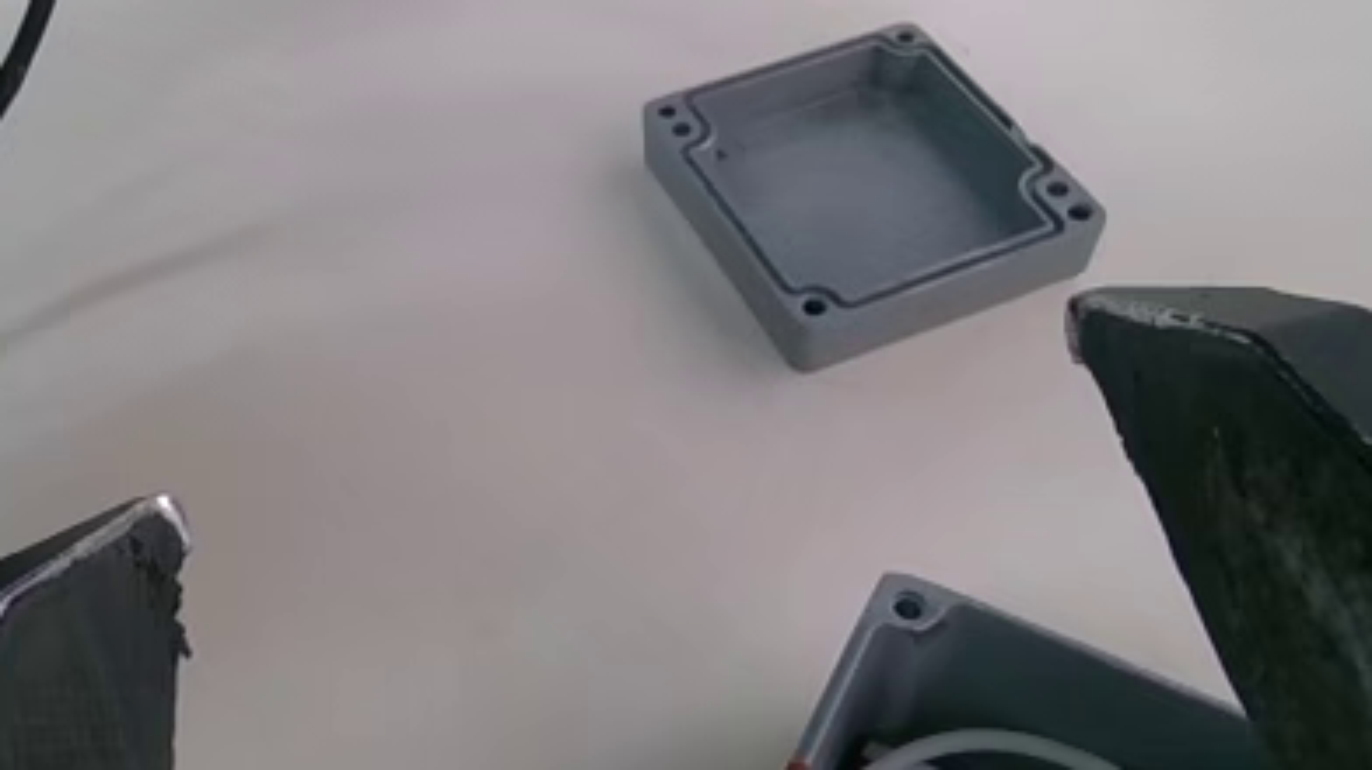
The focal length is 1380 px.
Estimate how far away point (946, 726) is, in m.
0.210
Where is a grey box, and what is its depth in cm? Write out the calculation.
Location: (873, 201)
Edges: (708, 246), (1020, 132)
Size in pixels = sqrt((1020 - 708)^2 + (246 - 132)^2) = 332 px
Physical size: about 7.1 cm
Distance from the camera = focal length * physical size / size in pixels = 1380 * 7.1 / 332 = 29.5 cm
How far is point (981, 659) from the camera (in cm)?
20.1
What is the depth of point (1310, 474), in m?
0.073
